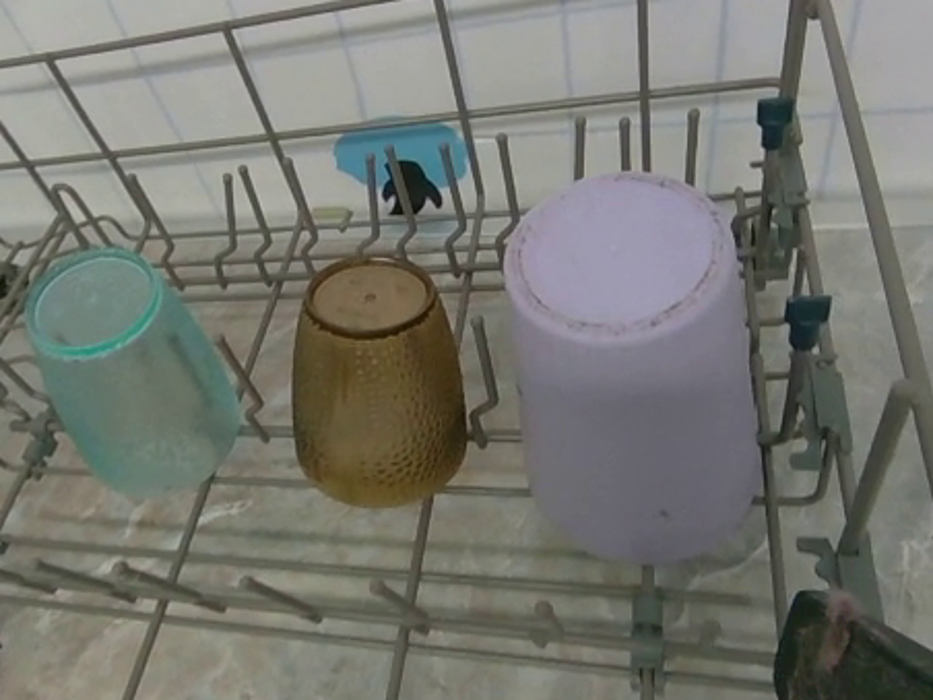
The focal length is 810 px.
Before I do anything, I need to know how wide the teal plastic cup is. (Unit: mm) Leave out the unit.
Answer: 68
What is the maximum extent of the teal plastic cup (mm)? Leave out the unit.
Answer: 116
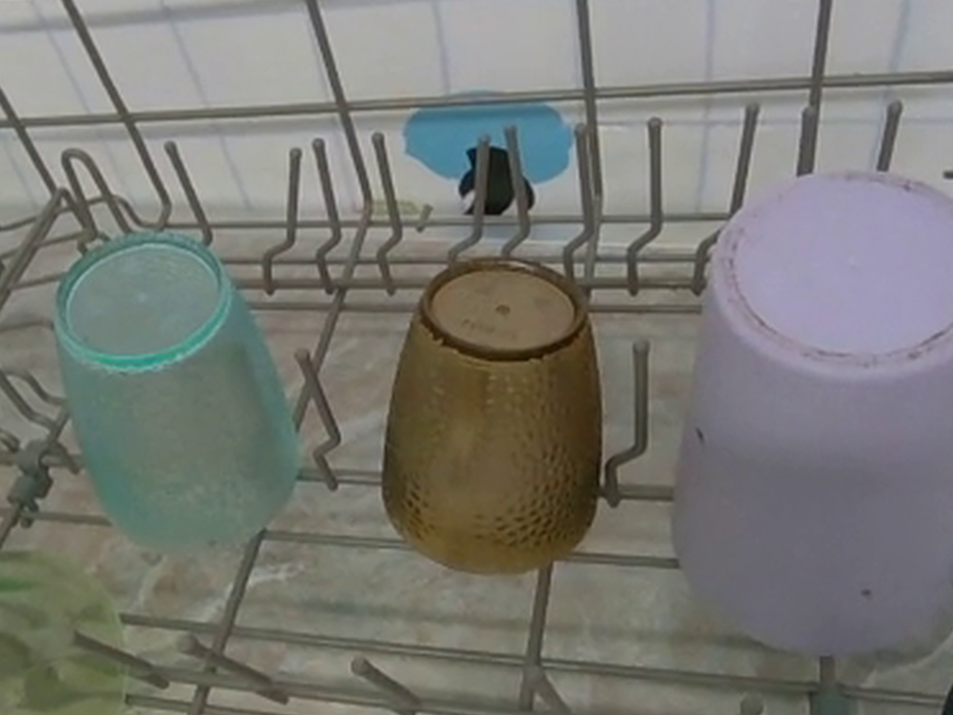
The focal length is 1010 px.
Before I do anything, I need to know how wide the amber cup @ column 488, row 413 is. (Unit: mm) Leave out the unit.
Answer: 64
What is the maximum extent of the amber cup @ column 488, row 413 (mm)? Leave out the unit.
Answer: 97
